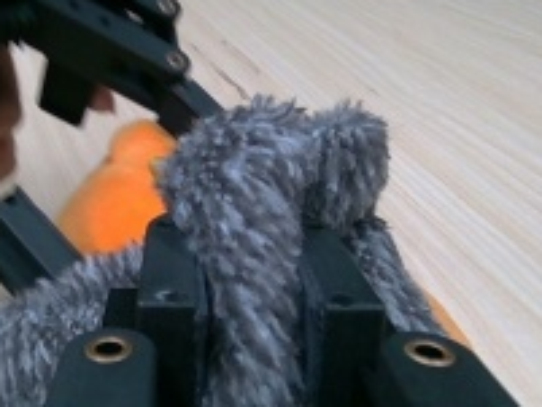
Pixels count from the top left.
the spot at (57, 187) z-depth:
310 mm.
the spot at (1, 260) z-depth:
129 mm.
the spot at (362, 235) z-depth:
99 mm.
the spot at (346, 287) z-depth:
77 mm.
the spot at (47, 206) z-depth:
297 mm.
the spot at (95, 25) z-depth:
163 mm.
